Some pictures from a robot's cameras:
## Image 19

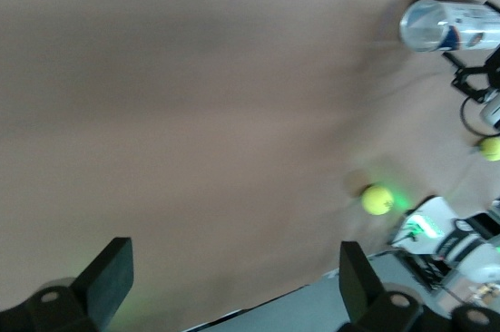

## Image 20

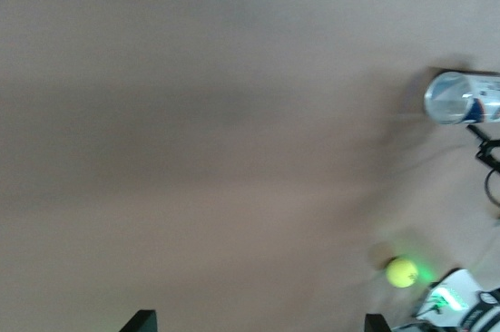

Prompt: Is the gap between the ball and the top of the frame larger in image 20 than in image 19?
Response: yes

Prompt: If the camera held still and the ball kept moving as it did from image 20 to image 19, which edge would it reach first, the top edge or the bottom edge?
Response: the top edge

